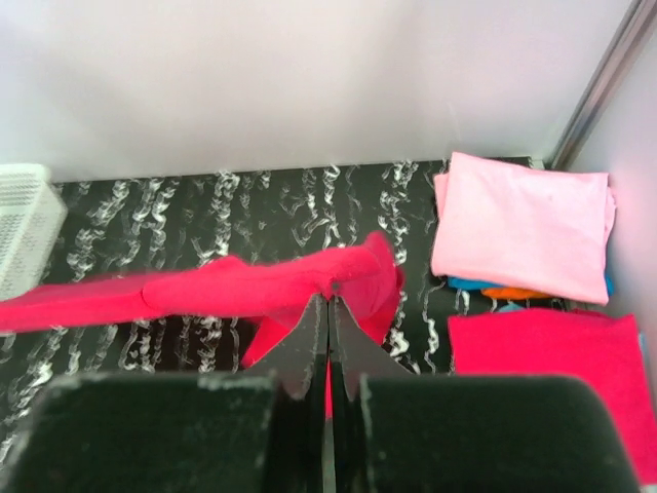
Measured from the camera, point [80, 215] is 834 millimeters away.
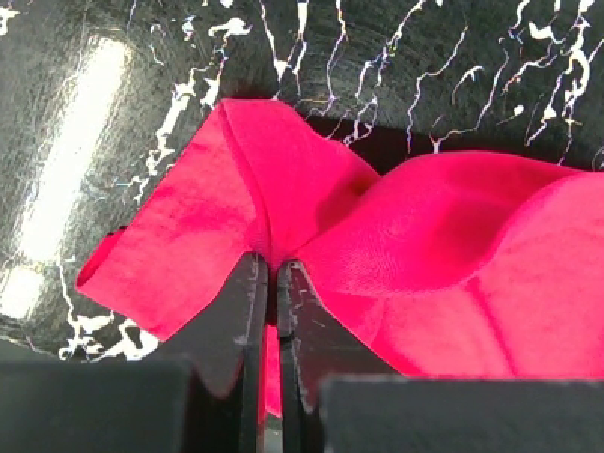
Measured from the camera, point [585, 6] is 352 millimeters away.
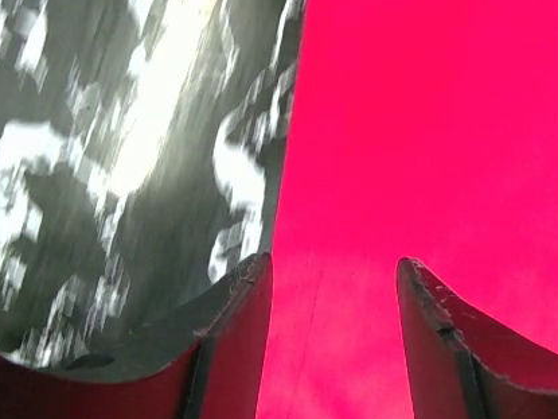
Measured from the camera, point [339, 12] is 183 millimeters away.
